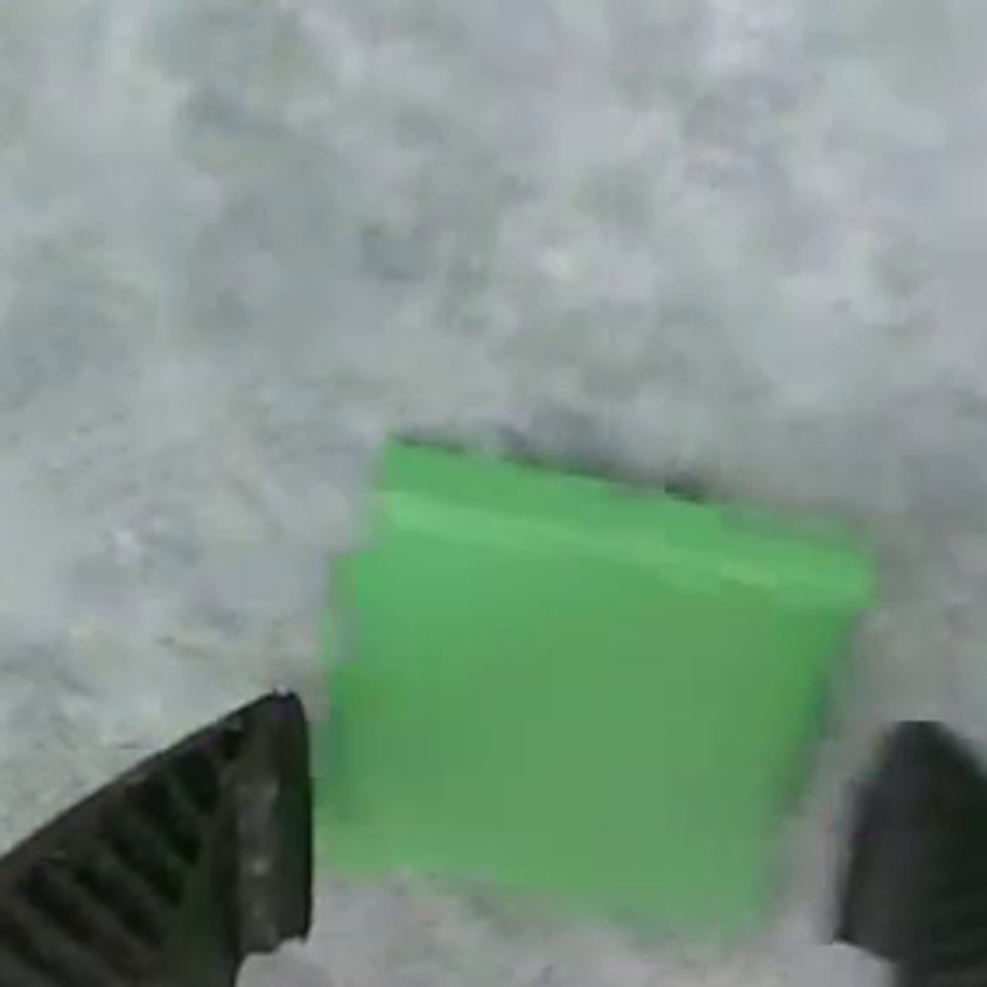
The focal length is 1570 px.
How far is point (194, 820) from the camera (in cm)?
10.9
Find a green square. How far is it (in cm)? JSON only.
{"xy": [589, 680], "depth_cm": 11.6}
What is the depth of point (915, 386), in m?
0.112
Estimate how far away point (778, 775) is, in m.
0.119
